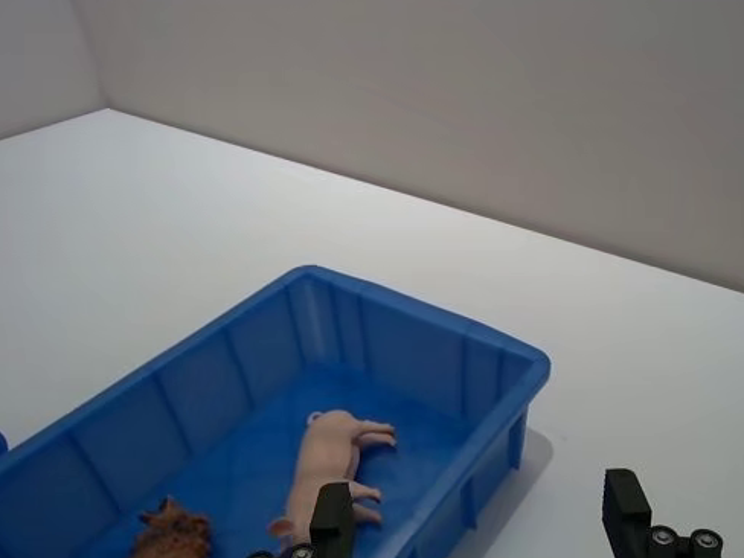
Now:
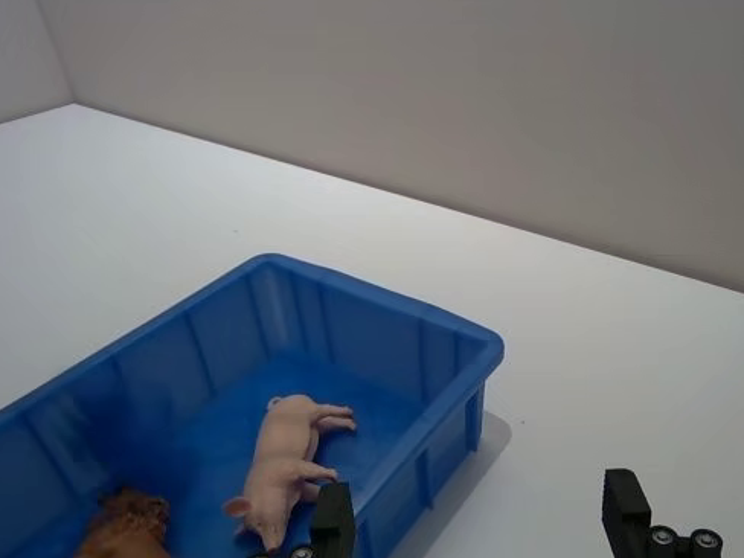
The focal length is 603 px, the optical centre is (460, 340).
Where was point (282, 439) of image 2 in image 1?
[324, 457]
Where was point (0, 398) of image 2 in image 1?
[43, 409]
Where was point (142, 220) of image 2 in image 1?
[177, 228]
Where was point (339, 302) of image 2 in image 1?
[379, 317]
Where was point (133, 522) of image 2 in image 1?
[178, 541]
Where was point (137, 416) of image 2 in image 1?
[179, 432]
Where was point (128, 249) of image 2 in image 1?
[164, 257]
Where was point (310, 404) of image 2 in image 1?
[350, 420]
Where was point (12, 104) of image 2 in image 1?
[50, 112]
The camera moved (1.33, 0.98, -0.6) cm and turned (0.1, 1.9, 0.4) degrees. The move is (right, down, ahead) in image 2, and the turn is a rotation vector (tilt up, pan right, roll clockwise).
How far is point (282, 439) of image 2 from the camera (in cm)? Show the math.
Match in image 1: (324, 457)
Lens distortion: small
Corrected for the turn = (324, 457) rotated by (-0.1, -1.9, -0.4) degrees = (304, 460)
Disparity in x = 304 - 282 = 22 px
Pixels from centre = 304 - 460 = -156 px
Depth = (focal length * move right - pixels from centre * move ahead) / disparity = (603 * 1.33 - (-156) * (-0.6)) / 22 = (801.99 - 93.6) / 22 = 708.39 / 22 = 32.2 cm
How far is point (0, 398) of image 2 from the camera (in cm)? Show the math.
Match in image 1: (43, 409)
Lens distortion: small
Corrected for the turn = (43, 409) rotated by (-0.1, -1.9, -0.4) degrees = (13, 415)
Disparity in y = 415 - 398 = 17 px
Pixels from centre = 415 - 340 = 75 px
Depth = (focal length * move down - pixels from centre * move ahead) / disparity = (603 * 0.98 - 75 * (-0.6)) / 17 = (590.94 - (-45)) / 17 = 635.94 / 17 = 37.4 cm
